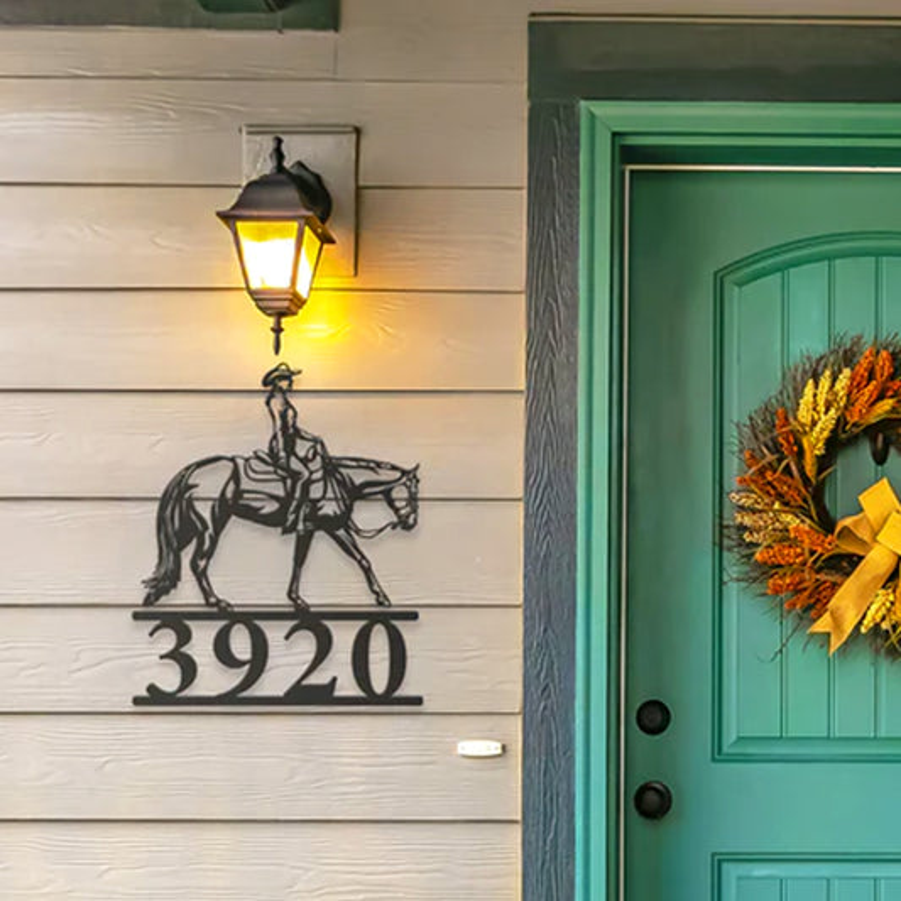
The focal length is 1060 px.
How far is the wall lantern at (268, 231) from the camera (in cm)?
166.5
